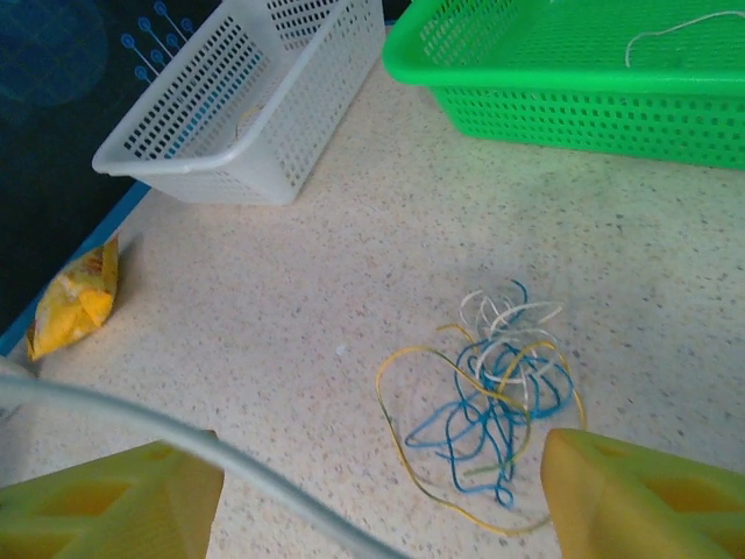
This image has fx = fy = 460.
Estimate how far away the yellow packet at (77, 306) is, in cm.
52.3
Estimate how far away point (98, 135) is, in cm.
65.2
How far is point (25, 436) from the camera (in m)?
0.47
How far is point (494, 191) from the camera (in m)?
0.37
